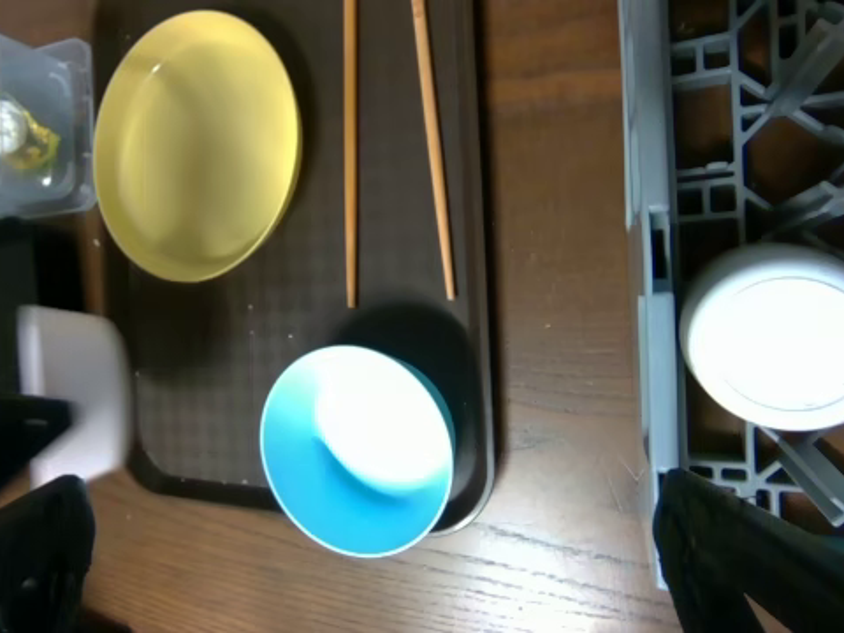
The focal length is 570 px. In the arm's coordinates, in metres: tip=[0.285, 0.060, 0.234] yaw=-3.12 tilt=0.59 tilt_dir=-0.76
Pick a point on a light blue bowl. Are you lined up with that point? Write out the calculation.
Light blue bowl: at (364, 517)
Going straight down, the gripper lands at: (554, 369)
Error right in the picture ≈ -0.108 m
Error up in the picture ≈ -0.095 m
Picture right, in the arm's axes = (cos(yaw), sin(yaw)) = (cos(-3.12), sin(-3.12)) = (-1.000, -0.022)
Picture up, in the arm's axes = (-sin(yaw), cos(yaw)) = (0.022, -1.000)
Move = error right · picture right + error up · picture up = -0.108 · (-1.000, -0.022) + (-0.095) · (0.022, -1.000) = (0.106, 0.097) m
Goal = tip + move = (0.285, 0.060) + (0.106, 0.097) = (0.391, 0.157) m
Length of the move = √(0.106² + 0.097²) = 0.144 m
Lined up (within 0.02 m)? 0.144 ≥ 0.02, so no
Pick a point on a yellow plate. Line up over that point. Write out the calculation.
Yellow plate: at (197, 146)
Going straight down, the gripper lands at: (554, 369)
Error right in the picture ≈ -0.244 m
Error up in the picture ≈ 0.148 m
Picture right, in the arm's axes = (cos(yaw), sin(yaw)) = (cos(-3.12), sin(-3.12)) = (-1.000, -0.022)
Picture up, in the arm's axes = (-sin(yaw), cos(yaw)) = (0.022, -1.000)
Move = error right · picture right + error up · picture up = -0.244 · (-1.000, -0.022) + 0.148 · (0.022, -1.000) = (0.247, -0.143) m
Goal = tip + move = (0.285, 0.060) + (0.247, -0.143) = (0.532, -0.083) m
Length of the move = √(0.247² + (-0.143)²) = 0.285 m
Lined up to begin with (within 0.02 m)? 0.285 ≥ 0.02, so no
